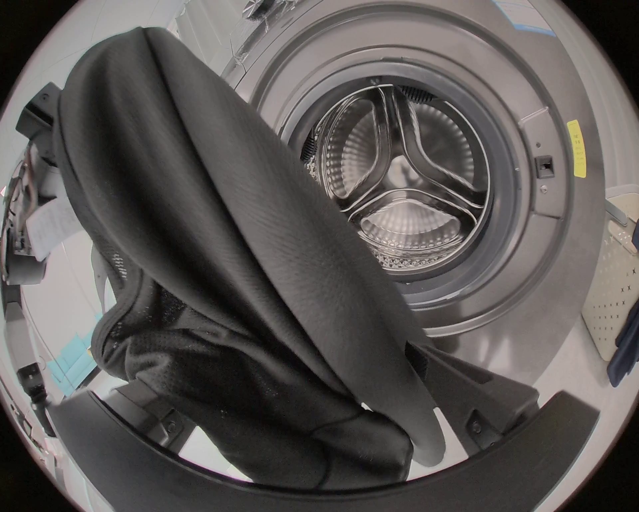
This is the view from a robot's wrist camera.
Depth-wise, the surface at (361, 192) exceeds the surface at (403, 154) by 0.128 meters.
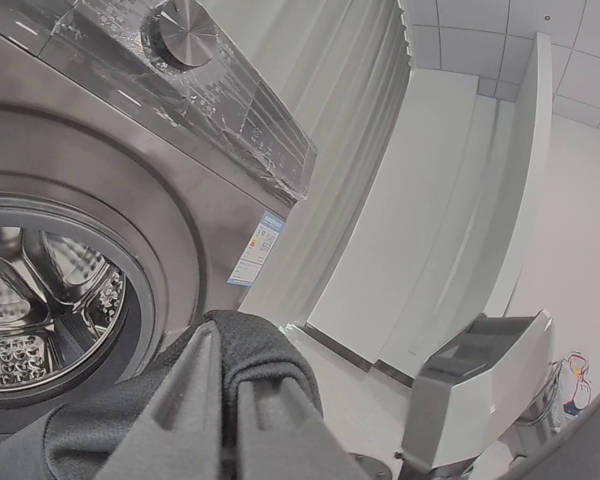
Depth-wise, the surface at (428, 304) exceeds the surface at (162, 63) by 2.229 meters.
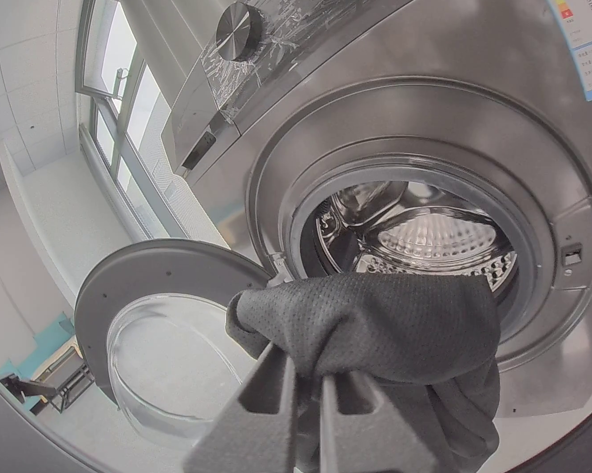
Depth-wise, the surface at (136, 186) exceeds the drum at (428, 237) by 1.975 meters.
